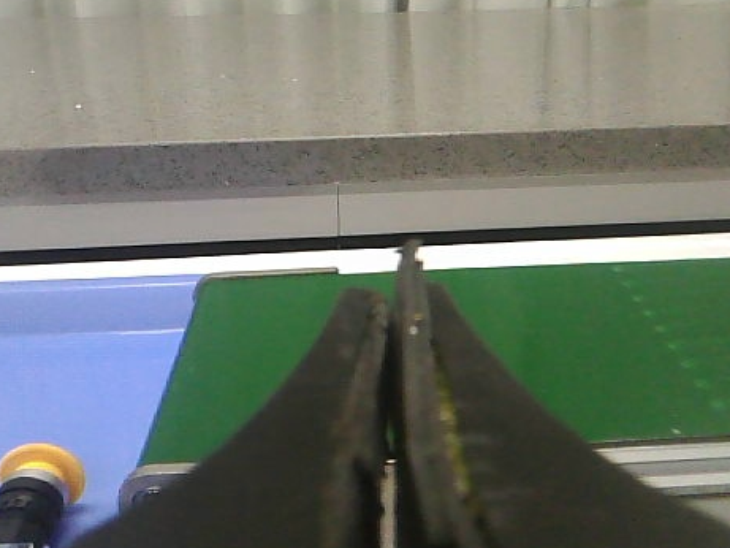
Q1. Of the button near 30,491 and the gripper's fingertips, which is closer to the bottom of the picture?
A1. the button near 30,491

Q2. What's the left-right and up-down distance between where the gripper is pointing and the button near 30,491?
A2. 14.9 cm left / 17.6 cm down

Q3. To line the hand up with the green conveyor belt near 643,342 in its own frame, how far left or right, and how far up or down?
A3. 12.4 cm right / 14.0 cm down

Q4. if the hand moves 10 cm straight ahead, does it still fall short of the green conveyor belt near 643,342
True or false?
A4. true

